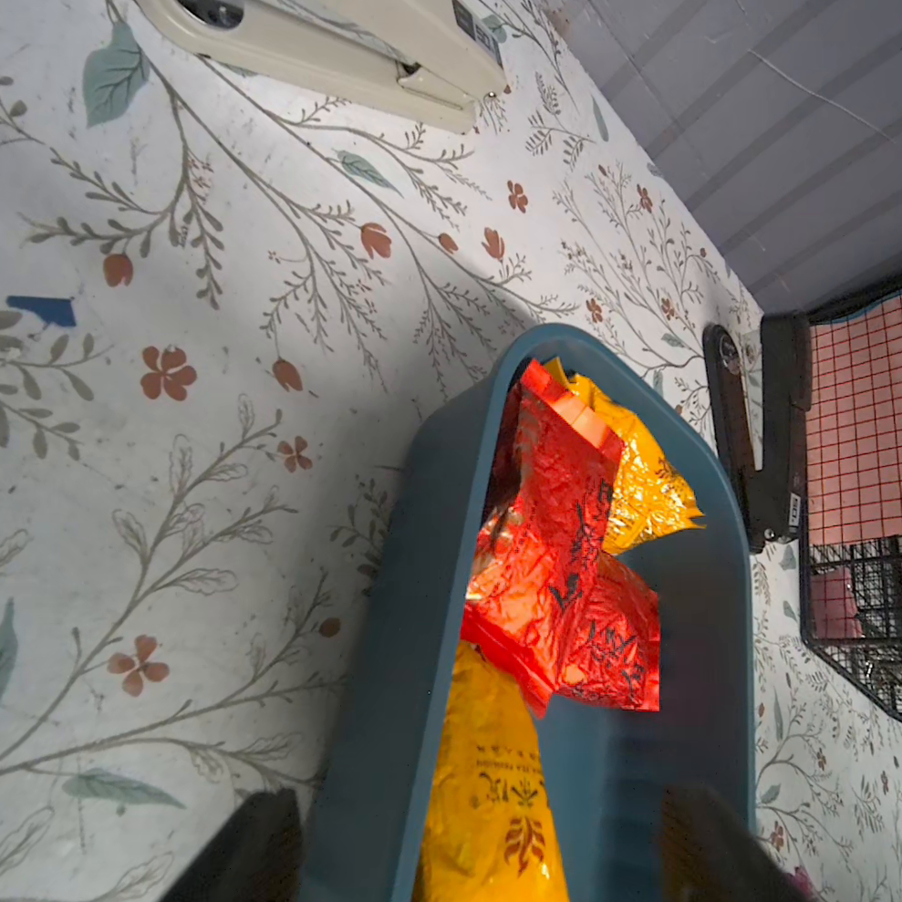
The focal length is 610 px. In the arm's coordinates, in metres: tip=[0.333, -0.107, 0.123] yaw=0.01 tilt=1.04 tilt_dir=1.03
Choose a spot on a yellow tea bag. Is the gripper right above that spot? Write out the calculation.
Yellow tea bag: at (487, 891)
Going straight down, the gripper lands at: (216, 772)
Error right in the image ~ 0.046 m
Error up in the image ~ -0.023 m
Image right, in the arm's axes = (cos(yaw), sin(yaw)) = (cos(0.01), sin(0.01)) = (1.000, 0.010)
Image up, in the arm's axes = (-sin(yaw), cos(yaw)) = (-0.010, 1.000)
Move = error right * image right + error up * image up = 0.046 * (1.000, 0.010) + (-0.023) * (-0.010, 1.000) = (0.046, -0.023) m
New position = tip + move = (0.333, -0.107) + (0.046, -0.023) = (0.379, -0.130) m
Distance to move = sqrt(0.046**2 + (-0.023)**2) = 0.051 m
Lined up (within 0.02 m)? 0.051 >= 0.02, so no
